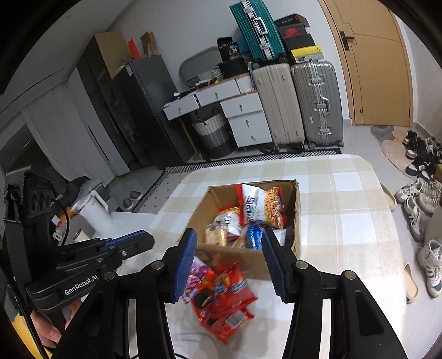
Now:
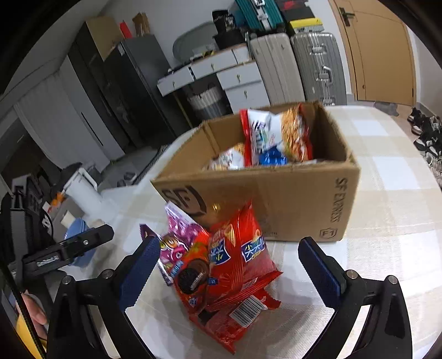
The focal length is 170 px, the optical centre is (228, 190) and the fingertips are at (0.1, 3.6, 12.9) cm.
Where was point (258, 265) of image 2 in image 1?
[242, 294]
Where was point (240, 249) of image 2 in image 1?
[231, 287]
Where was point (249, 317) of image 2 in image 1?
[236, 322]
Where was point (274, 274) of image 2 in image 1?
[252, 299]
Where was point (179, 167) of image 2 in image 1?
[193, 224]
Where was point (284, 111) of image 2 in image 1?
[268, 191]
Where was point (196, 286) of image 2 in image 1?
[206, 304]
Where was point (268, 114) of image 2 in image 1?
[257, 189]
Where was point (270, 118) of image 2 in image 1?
[257, 196]
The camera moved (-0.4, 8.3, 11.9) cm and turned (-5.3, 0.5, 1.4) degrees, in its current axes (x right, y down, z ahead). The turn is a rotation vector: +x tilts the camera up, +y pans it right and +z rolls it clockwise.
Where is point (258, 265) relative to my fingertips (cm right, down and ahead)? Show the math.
Same point in image 1: (242, 294)
Lens distortion: large, but it mostly cancels out here
Corrected for the turn = (242, 294) rotated by (5.3, -0.5, -1.4) degrees = (242, 273)
Disparity in x = 242 - 258 = -16 px
Pixels from centre = 242 - 228 = 14 px
Depth = (focal length · move right - pixels from centre · move ahead) / disparity = (170 · (-0.4) - 14 · 11.9) / (-16) = (-68 - 166.6) / (-16) = -234.6 / (-16) = 14.7 cm
Right of the camera ≈ 2.9 cm
Down from the camera ≈ 7.0 cm
Offset = (right, down, depth) - fingertips = (2.9, 7.0, 14.7) - (0.1, 3.6, 12.9) = (2.8, 3.4, 1.8) cm
Is that point where the fingertips would close? no
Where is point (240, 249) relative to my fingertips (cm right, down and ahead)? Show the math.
Same point in image 1: (231, 287)
Lens distortion: too large to triangulate
Depth ≈ 14.1 cm
Right of the camera ≈ 1.1 cm
Down from the camera ≈ 5.1 cm
Offset = (right, down, depth) - fingertips = (1.1, 5.1, 14.1) - (0.1, 3.6, 12.9) = (1.0, 1.5, 1.2) cm
Is that point where the fingertips would close? maybe
